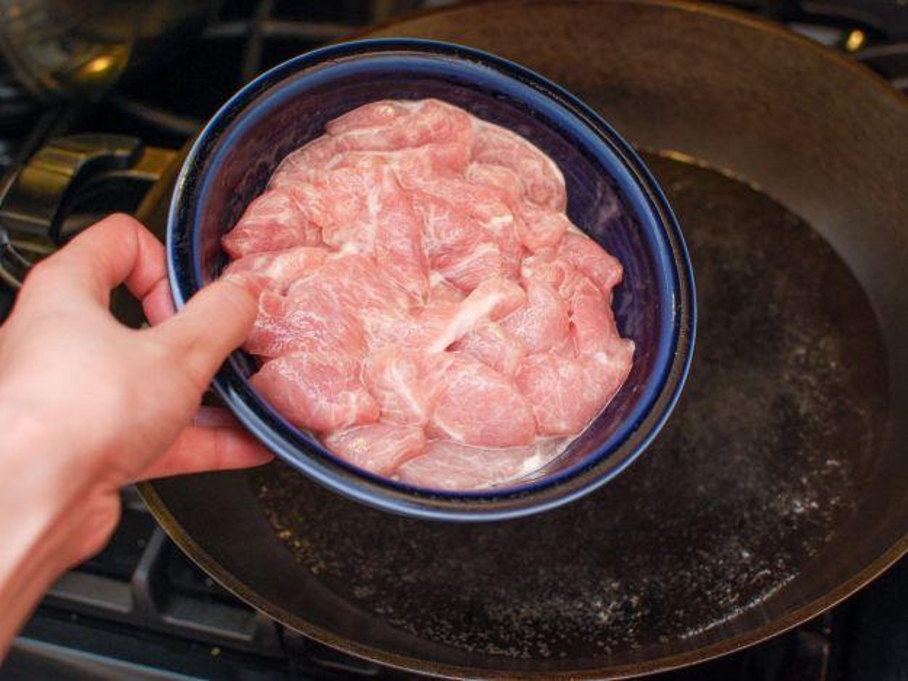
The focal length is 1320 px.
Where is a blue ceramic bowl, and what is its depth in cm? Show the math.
Location: (590, 205)
Opposite edges: (220, 113), (682, 384)
Span in pixels = √((682 − 220)² + (384 − 113)²) = 536 px
Physical span ≈ 15.5 cm
Distance from the camera = focal length × physical span ÷ span in pixels = 1320 × 15.5 ÷ 536 = 38.2 cm
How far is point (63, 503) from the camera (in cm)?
29.5
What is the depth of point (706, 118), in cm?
47.8
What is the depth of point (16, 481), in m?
0.29
